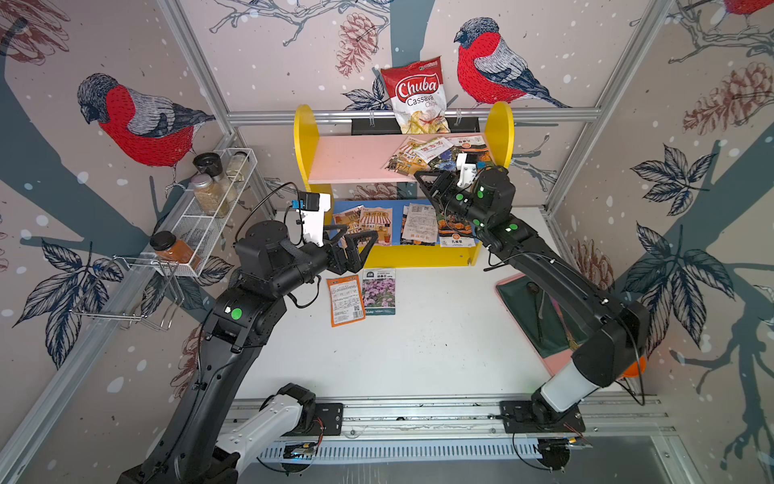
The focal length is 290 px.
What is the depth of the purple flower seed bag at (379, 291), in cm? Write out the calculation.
Physical size ~ 10.8 cm
Endpoints: (363, 291), (395, 291)
Apparent size = 395 - 363 = 32 px
Depth = focal length * physical size / apparent size = 290 * 10.8 / 32 = 97.9 cm
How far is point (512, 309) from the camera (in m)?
0.931
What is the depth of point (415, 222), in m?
0.990
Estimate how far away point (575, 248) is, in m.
1.126
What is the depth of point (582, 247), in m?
1.078
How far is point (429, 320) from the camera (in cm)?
92.4
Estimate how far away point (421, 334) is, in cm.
90.0
